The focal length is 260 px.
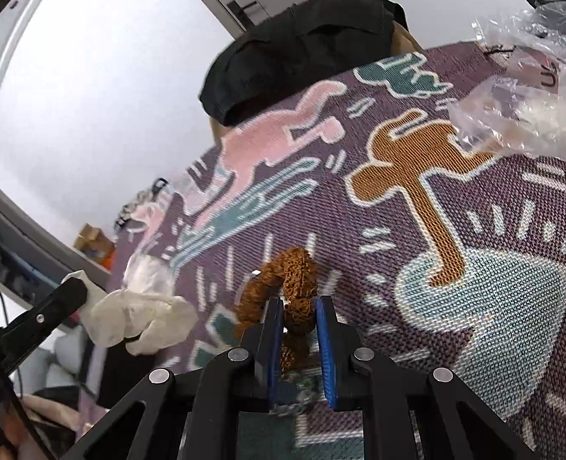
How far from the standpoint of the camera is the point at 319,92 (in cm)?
32.0

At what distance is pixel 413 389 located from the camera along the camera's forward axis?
0.195ft

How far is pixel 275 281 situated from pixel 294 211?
97 mm

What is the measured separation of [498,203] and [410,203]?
0.067 meters

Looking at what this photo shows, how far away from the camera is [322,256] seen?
194 millimetres

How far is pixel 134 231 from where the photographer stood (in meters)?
0.488

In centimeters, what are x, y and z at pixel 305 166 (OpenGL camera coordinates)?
(2.4, 6.9, -27.7)

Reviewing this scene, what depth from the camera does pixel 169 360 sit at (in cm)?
22.3

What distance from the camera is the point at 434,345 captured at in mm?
113

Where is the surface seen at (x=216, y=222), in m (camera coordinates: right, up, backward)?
(-0.082, 0.010, -0.317)

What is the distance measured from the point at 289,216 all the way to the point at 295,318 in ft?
0.442

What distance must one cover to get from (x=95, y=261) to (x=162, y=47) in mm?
2133

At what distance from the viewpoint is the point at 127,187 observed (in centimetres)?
182.2

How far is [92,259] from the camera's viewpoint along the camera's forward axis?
215.4cm

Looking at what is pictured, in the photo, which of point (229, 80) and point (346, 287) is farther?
point (229, 80)

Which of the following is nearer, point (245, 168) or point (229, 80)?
point (245, 168)

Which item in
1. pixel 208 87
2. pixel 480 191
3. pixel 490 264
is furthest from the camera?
pixel 208 87

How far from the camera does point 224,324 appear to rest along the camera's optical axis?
211 mm

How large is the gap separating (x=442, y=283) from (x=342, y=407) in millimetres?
104

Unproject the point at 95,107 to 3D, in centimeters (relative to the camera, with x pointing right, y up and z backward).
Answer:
(-131.9, 86.2, -131.3)

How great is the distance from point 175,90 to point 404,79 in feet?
5.056

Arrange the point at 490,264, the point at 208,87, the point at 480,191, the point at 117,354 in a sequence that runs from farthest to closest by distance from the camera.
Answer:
the point at 208,87 → the point at 117,354 → the point at 480,191 → the point at 490,264

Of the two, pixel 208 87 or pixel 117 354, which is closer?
pixel 117 354
